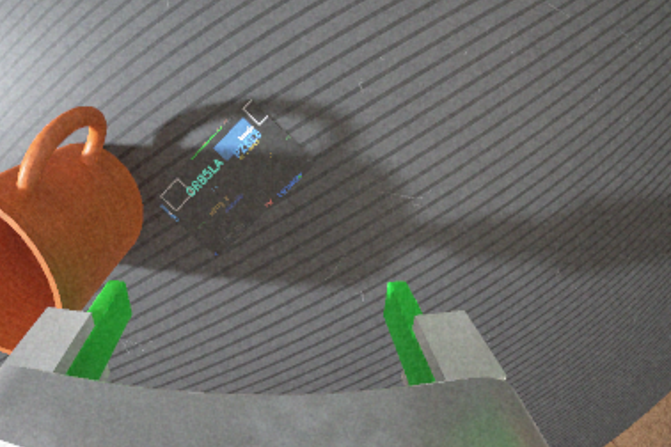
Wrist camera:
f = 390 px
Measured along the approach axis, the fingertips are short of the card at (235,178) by 0.089 metres.
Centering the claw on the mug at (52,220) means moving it 0.085 metres to the left and 0.031 metres up.
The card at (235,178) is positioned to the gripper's left.
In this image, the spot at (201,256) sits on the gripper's left.
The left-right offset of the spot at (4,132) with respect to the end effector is 0.179 metres to the left.
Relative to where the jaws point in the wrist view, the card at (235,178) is 0.024 metres up.
